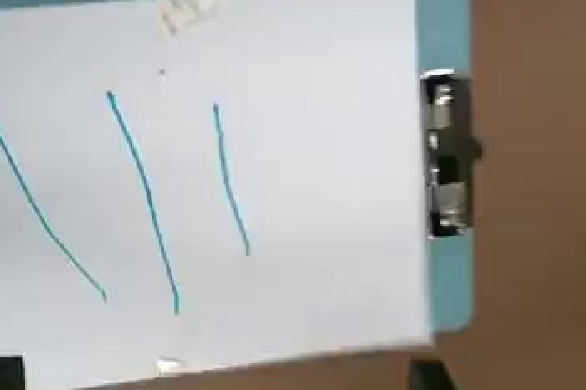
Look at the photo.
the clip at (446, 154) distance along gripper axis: 22.8 cm
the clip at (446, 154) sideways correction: Right: 11.5 cm
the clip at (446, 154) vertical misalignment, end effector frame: Up: 2.4 cm
